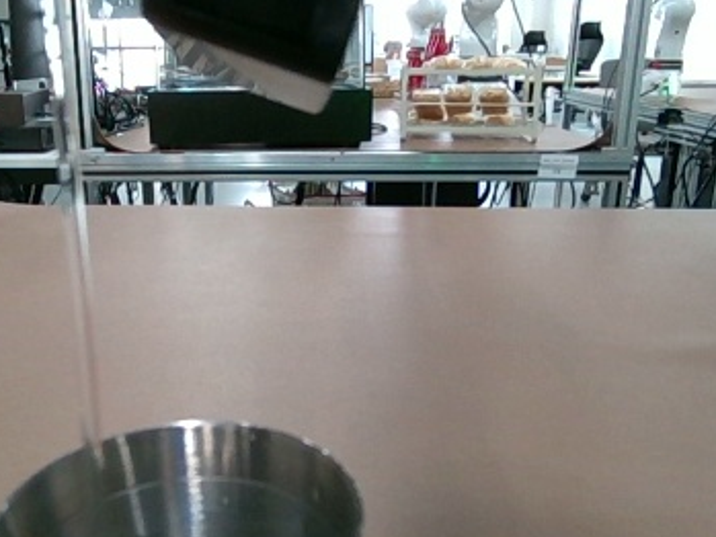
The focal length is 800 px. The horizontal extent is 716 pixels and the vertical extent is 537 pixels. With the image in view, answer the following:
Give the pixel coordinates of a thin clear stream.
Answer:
(85, 316)

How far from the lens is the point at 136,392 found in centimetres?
51.9

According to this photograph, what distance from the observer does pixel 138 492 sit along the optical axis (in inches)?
6.34

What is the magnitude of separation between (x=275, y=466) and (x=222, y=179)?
4.994 feet

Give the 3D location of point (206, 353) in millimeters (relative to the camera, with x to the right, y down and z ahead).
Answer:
(-115, 64, 588)

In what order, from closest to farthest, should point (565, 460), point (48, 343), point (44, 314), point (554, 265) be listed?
point (565, 460)
point (48, 343)
point (44, 314)
point (554, 265)

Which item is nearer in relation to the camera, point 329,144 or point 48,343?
point 48,343

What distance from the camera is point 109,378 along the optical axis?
54.0cm

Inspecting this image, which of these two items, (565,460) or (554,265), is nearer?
(565,460)

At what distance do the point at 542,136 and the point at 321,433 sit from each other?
1.616m

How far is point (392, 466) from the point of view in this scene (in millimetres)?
442

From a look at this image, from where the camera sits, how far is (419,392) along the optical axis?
0.538 meters

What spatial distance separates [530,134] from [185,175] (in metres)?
0.808

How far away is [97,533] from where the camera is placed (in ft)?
0.508

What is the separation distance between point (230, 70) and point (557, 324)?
0.539m

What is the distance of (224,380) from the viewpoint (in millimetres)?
543

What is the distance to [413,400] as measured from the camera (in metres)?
0.523

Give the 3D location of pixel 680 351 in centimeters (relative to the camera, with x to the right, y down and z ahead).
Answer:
(24.1, 6.4, 62.6)
